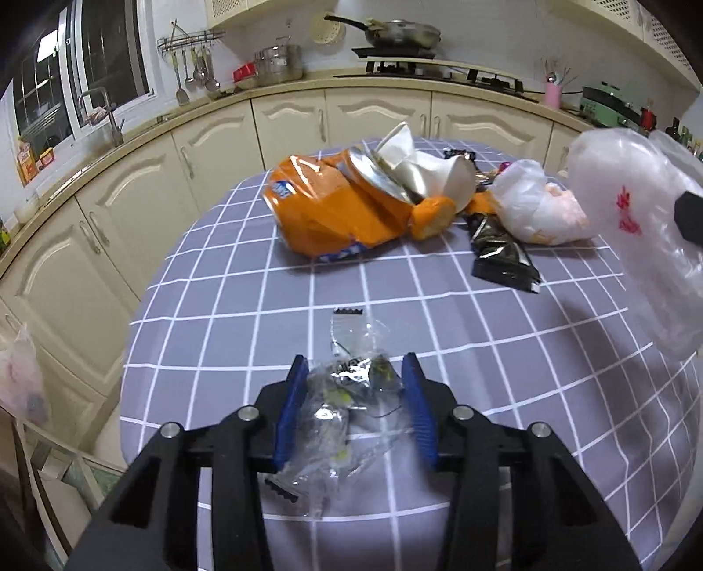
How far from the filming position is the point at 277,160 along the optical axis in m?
1.133

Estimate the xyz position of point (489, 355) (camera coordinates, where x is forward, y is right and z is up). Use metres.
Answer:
(0.132, 0.074, -0.034)

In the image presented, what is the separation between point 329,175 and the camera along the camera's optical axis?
0.169 metres

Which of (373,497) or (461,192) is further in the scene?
(461,192)

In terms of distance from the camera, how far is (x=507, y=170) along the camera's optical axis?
0.172 m

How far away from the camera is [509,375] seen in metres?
0.122

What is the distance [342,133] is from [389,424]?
105.0 centimetres

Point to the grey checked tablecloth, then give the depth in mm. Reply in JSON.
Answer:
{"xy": [228, 308], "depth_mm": 166}

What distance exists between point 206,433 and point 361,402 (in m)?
0.068

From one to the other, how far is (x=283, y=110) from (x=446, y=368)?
1191 millimetres

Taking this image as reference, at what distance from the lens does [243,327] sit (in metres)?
0.155

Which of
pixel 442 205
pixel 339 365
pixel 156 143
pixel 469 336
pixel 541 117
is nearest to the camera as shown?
pixel 339 365

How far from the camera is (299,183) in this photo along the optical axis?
0.538 ft

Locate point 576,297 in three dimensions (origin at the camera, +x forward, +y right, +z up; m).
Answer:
(0.152, 0.167, -0.002)

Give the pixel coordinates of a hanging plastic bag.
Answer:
(22, 382)

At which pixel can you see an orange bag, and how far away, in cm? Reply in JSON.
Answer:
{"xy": [329, 211], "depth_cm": 16.6}

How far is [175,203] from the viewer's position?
83.4 centimetres

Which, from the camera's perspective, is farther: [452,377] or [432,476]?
[452,377]

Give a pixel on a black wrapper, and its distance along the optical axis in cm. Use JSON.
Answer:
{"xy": [501, 255], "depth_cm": 17.0}

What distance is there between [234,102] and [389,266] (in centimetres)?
120.0

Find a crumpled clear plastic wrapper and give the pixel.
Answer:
[347, 390]

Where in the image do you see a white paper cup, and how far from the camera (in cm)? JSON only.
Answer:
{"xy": [443, 176], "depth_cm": 18.2}

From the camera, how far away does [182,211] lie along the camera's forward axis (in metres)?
0.882
